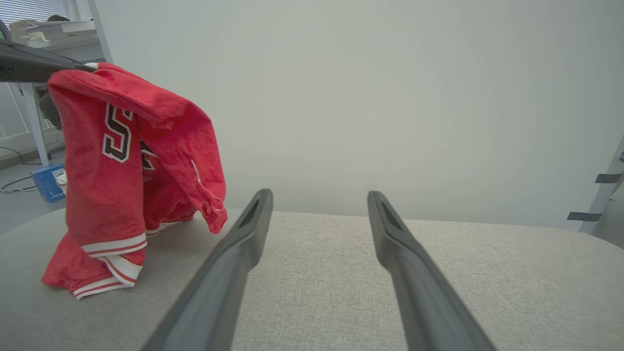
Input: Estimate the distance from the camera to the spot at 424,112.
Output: 19.4 in.
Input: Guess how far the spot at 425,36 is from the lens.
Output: 17.3 in.
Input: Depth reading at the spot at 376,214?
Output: 3.7 in.
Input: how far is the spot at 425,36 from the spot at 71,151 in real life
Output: 21.4 in.
